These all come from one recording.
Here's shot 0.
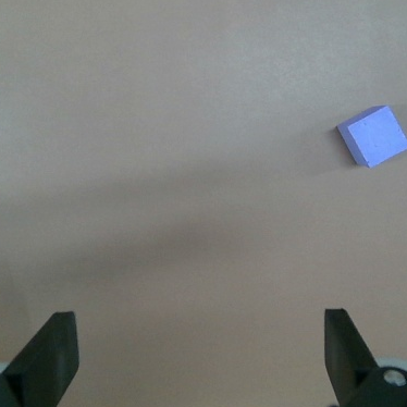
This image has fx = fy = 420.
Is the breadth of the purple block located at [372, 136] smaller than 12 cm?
Yes
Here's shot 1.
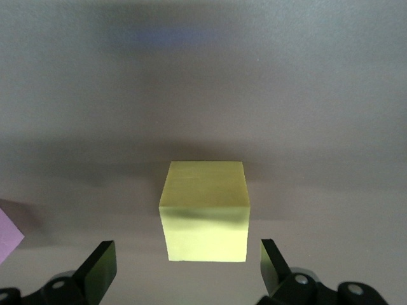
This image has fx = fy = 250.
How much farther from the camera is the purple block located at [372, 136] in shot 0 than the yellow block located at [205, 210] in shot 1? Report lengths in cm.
36.4 cm
